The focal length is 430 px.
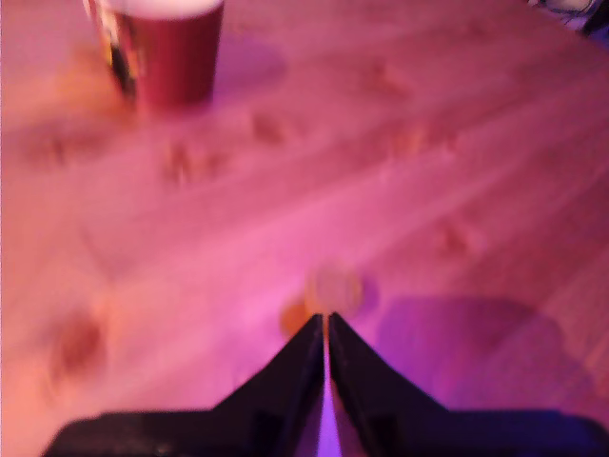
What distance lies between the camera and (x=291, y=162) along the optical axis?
11.77 inches

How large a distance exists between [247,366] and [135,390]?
1.98 inches

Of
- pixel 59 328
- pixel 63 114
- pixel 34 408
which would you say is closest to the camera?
pixel 34 408

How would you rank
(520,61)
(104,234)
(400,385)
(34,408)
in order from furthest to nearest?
(520,61) > (104,234) > (34,408) > (400,385)

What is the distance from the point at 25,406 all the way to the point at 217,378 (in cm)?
7.8

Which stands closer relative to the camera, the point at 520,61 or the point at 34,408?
the point at 34,408

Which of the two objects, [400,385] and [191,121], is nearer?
[400,385]

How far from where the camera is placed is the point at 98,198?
24.7 centimetres

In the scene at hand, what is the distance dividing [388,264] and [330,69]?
0.205m

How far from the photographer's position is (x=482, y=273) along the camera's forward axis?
273 millimetres

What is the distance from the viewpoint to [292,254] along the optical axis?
25.2cm

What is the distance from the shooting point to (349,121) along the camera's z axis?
34.1cm

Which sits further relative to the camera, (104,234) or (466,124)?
(466,124)

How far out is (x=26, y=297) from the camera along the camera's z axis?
0.204 m

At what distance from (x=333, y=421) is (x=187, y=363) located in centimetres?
7.3

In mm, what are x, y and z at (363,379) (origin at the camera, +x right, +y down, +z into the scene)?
(11, 30, 87)

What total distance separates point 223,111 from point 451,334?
0.217m

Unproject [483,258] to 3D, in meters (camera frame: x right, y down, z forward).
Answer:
(0.115, 0.017, 0.281)

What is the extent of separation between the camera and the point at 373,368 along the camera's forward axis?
92 mm

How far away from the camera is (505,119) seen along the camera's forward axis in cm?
38.9

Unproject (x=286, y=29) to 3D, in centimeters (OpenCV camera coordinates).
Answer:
(-1.9, -19.1, 40.6)

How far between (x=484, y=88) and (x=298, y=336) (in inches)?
15.25

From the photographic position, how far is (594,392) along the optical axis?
237 millimetres
